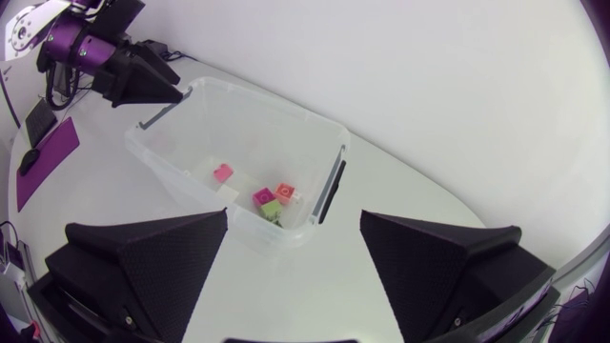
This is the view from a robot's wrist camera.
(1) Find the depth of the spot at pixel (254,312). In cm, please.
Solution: Roughly 26.8 centimetres.
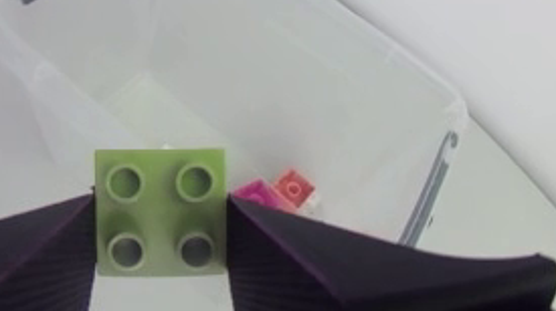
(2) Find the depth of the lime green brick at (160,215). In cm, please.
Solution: Roughly 10.2 centimetres.
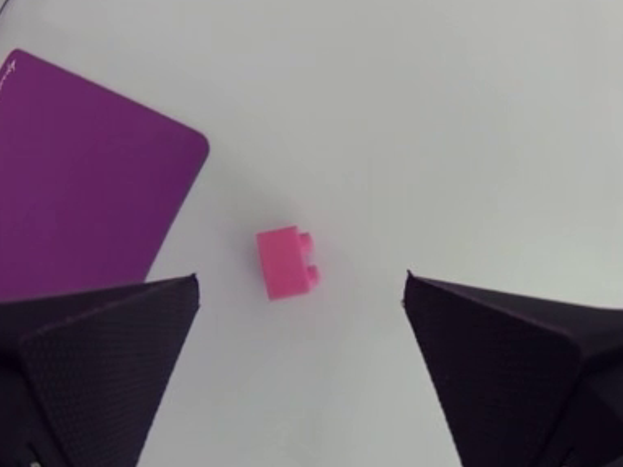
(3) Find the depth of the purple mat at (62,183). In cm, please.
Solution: Roughly 21.1 centimetres.
